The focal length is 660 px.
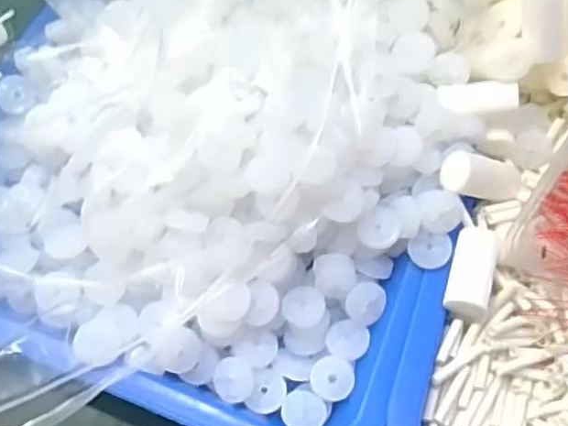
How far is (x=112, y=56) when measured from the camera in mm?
344

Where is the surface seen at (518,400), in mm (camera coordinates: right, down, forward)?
(112, 90, 315)

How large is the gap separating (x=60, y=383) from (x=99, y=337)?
38 mm

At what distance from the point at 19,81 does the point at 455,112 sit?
234mm

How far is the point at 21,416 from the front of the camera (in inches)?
10.11

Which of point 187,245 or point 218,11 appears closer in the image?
point 187,245

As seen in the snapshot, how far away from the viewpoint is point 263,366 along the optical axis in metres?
0.313

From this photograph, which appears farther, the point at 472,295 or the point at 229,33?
the point at 229,33

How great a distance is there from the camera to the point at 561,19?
32.8 centimetres

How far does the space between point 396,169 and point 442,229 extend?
3.7 centimetres

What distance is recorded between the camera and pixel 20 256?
0.339 meters

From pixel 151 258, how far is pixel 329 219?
86mm

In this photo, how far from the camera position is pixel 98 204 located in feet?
1.067

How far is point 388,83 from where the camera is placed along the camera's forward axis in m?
0.329

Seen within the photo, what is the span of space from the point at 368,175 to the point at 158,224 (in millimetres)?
104

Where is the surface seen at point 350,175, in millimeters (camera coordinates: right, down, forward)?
(31, -18, 311)

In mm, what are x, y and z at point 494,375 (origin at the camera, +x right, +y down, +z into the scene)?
(100, 77, 313)

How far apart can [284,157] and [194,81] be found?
0.219 ft

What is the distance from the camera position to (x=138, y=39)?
35.1 cm

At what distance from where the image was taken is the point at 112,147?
1.079 ft
